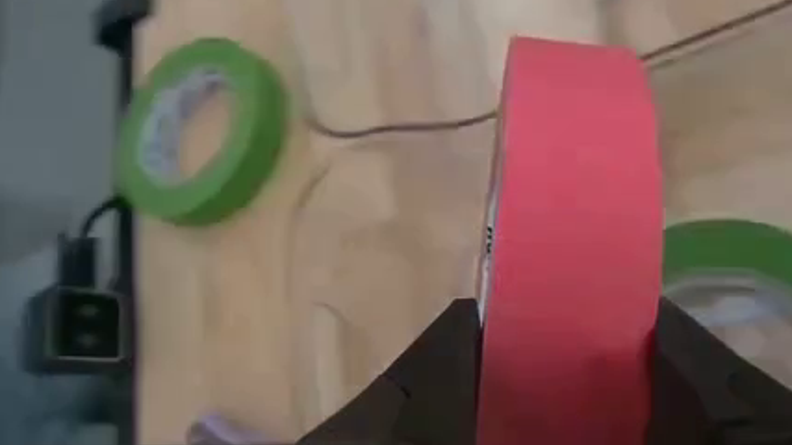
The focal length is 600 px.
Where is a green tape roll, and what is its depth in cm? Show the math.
Location: (197, 199)
Opposite edges: (174, 221), (233, 43)
Apparent span = √((233 − 174)² + (221 − 43)²) = 188 px
Physical span ≈ 11.9 cm
Distance = focal length × physical span / apparent span = 600 × 11.9 / 188 = 38.0 cm
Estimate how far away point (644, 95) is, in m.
0.100
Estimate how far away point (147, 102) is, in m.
0.410
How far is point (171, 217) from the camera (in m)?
0.366
